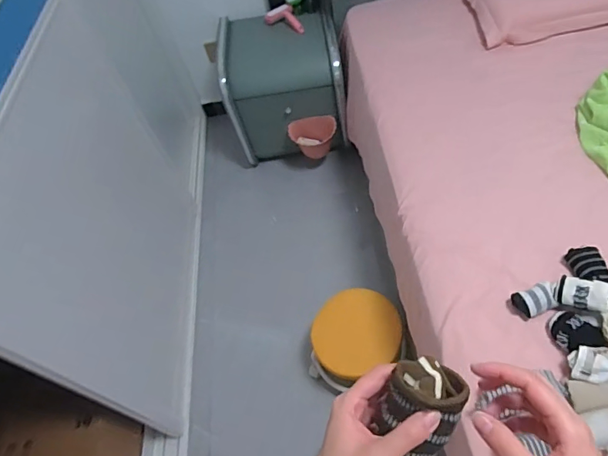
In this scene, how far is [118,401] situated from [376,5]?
1508 millimetres

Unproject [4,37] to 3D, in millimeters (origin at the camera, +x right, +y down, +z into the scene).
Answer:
(-580, -377, 930)

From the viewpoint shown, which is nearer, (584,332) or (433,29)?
(584,332)

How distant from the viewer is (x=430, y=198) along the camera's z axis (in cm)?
102.4

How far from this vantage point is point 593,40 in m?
1.178

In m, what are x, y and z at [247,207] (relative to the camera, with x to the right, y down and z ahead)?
(-0.213, -0.084, 1.755)

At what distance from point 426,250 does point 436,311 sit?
0.143 meters

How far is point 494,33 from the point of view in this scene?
1.280 m

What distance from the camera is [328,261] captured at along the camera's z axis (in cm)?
170.8

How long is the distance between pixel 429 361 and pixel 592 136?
969mm

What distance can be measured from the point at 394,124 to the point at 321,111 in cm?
54.0

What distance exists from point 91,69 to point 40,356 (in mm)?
747

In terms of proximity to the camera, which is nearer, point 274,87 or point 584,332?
point 584,332

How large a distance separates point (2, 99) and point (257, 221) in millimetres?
931

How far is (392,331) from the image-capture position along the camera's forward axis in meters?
1.294

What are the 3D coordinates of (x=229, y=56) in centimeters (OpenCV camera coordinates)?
(-27.2, -64.6, 167.8)

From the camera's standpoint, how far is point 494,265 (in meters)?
0.897

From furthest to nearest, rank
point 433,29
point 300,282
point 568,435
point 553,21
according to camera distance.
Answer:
point 300,282
point 433,29
point 553,21
point 568,435

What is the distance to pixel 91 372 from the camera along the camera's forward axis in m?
1.243

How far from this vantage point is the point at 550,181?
1.000 metres

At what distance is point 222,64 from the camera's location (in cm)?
167.7

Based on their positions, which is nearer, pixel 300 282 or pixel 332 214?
pixel 300 282

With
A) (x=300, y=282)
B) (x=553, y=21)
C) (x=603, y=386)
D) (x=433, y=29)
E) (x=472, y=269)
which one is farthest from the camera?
(x=300, y=282)
